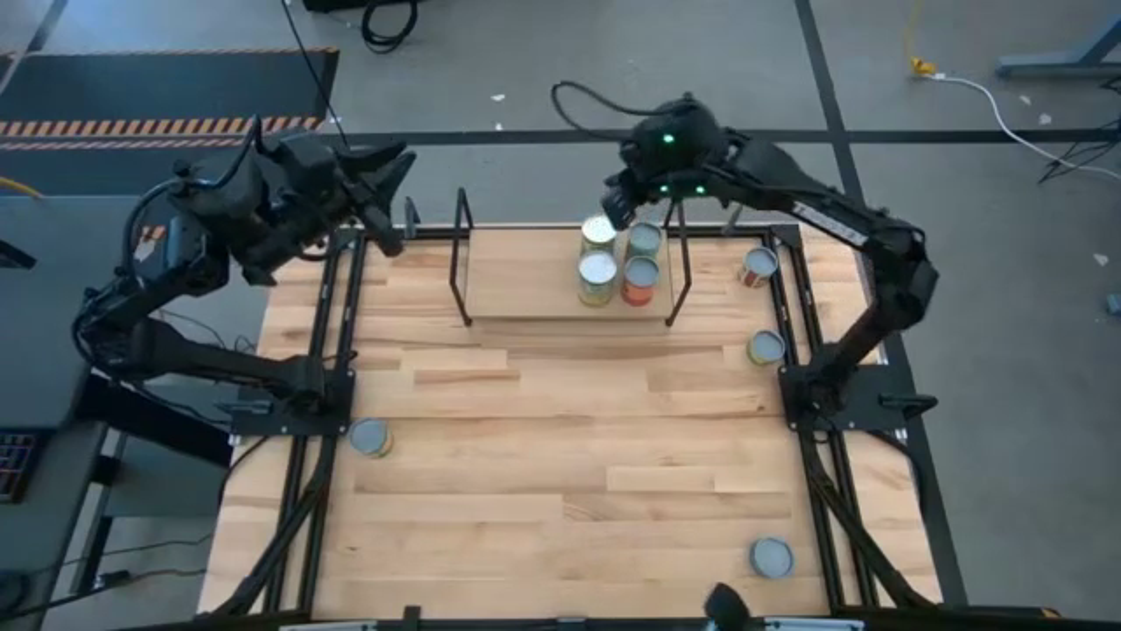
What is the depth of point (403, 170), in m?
0.621
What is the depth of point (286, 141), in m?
0.528
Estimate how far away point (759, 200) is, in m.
0.679
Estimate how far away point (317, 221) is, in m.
0.576
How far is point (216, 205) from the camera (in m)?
0.482
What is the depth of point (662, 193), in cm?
77.9
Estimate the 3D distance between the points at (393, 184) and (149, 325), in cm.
39.5
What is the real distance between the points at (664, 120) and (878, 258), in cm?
30.3
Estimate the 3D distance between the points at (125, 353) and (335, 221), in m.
0.327
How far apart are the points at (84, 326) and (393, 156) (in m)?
0.395
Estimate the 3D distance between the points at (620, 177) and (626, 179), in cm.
1.1
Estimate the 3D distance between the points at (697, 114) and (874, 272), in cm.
28.7
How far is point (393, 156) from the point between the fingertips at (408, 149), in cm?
2.1
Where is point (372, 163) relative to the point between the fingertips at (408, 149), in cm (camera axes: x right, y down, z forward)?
-4.0, 1.7, -0.5
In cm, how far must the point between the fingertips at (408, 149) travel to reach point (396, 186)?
4.5
